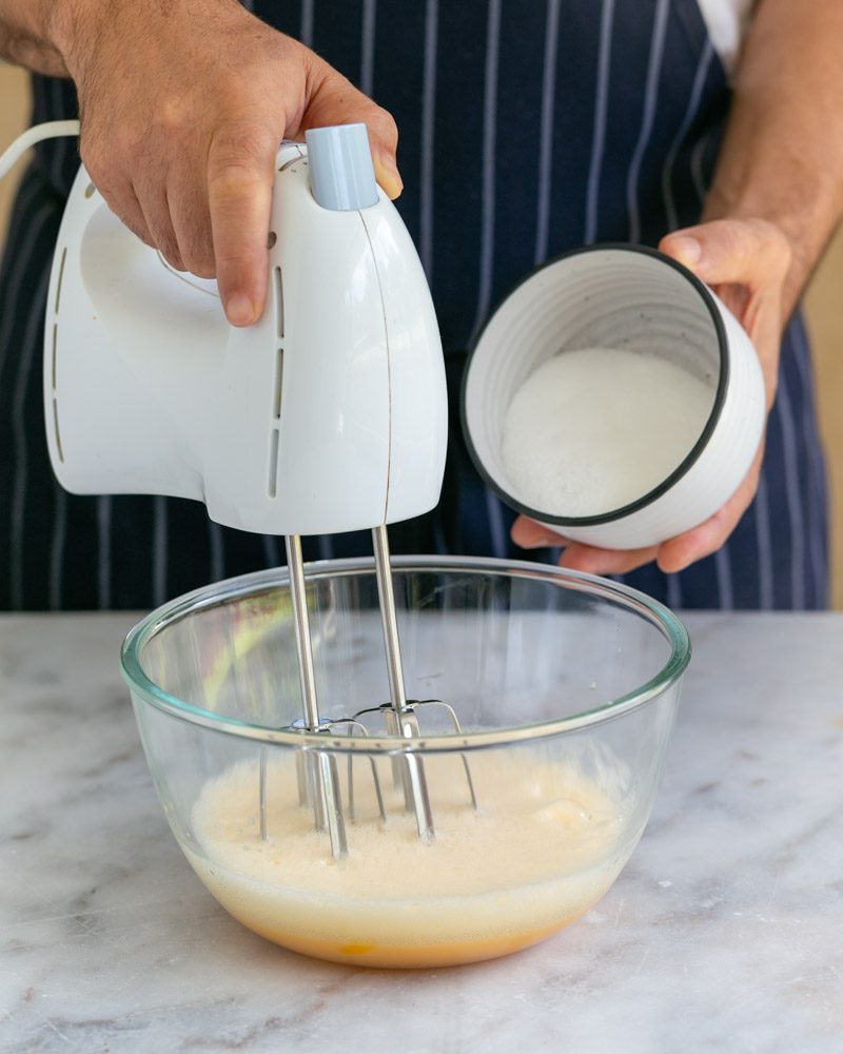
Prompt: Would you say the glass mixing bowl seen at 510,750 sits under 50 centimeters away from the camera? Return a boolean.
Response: False

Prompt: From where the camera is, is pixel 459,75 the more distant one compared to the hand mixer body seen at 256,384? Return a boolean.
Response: True

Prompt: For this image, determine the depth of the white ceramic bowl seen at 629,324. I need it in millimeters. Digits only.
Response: 983

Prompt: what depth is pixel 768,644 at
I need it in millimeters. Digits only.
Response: 1081

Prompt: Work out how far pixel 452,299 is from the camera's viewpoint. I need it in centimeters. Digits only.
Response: 114.8

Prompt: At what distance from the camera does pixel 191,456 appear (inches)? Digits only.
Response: 31.3

